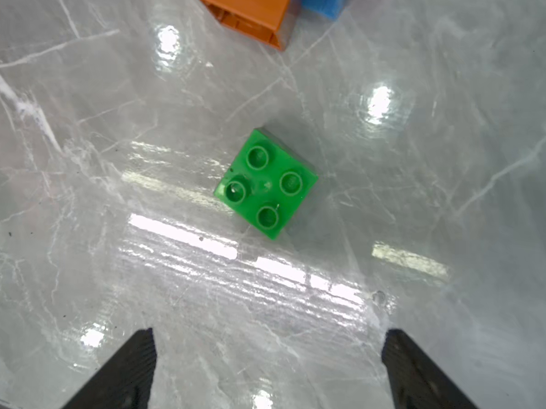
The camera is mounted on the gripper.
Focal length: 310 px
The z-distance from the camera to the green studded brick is 12.5 centimeters.
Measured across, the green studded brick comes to 3.2 centimeters.
